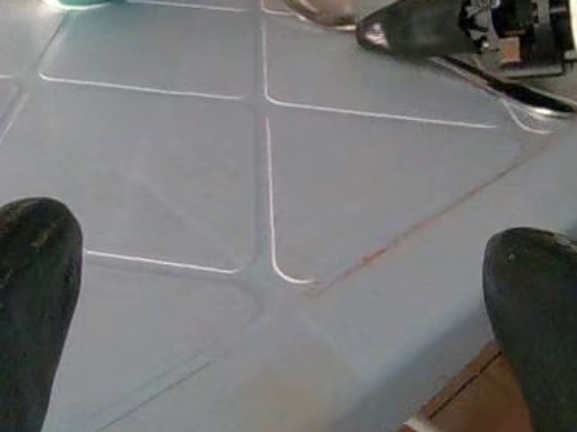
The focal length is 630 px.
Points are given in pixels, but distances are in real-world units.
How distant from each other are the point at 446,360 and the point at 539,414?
100 millimetres

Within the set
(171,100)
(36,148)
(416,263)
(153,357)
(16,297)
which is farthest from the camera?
(171,100)

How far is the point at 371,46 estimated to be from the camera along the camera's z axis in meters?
0.308

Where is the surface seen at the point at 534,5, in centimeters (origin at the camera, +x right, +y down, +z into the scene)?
(9.6, -8.3, 25.0)

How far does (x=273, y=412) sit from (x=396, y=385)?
3.6 centimetres

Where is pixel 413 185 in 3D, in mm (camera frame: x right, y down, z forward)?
(45, -11, 230)

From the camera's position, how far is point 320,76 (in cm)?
29.1

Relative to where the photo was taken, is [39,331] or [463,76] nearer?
[39,331]

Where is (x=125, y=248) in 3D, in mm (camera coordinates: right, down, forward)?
(-51, 10, 193)

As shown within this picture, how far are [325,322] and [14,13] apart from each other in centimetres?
26.9

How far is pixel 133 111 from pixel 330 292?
124mm

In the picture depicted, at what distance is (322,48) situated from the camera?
1.033 ft

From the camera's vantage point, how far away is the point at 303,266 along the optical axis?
19.3 centimetres

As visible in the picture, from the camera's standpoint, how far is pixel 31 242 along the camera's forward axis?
0.266ft

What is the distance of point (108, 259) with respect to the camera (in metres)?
0.188

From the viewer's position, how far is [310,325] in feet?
0.577

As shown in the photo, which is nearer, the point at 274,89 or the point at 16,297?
the point at 16,297

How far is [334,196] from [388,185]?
22 millimetres

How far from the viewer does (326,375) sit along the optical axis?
0.163m

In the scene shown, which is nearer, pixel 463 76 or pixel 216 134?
pixel 216 134

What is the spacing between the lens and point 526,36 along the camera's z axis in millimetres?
256

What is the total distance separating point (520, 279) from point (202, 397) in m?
0.089

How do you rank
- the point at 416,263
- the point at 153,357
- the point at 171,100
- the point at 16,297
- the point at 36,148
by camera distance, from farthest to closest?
the point at 171,100
the point at 36,148
the point at 416,263
the point at 153,357
the point at 16,297
